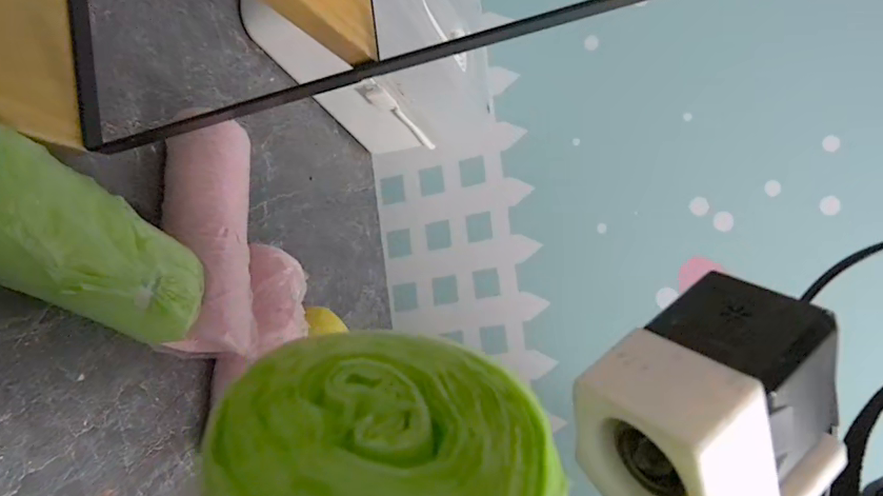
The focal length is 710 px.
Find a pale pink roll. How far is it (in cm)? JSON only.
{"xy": [211, 154], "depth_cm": 41.7}
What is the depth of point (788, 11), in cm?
69.3
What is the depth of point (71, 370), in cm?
34.0
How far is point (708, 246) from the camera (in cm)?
70.2
